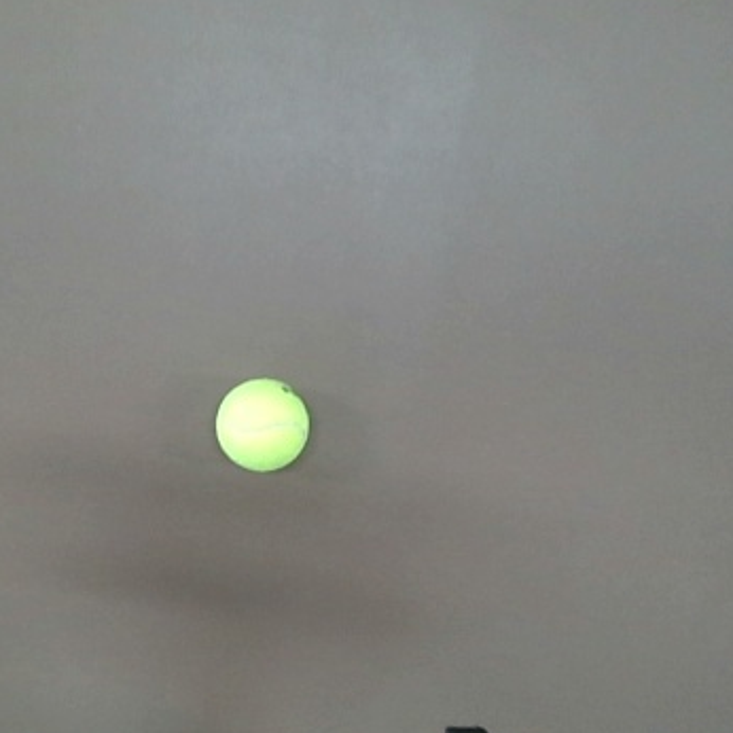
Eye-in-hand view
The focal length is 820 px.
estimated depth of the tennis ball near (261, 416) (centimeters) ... 57.2
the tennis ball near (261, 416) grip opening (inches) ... 2.5
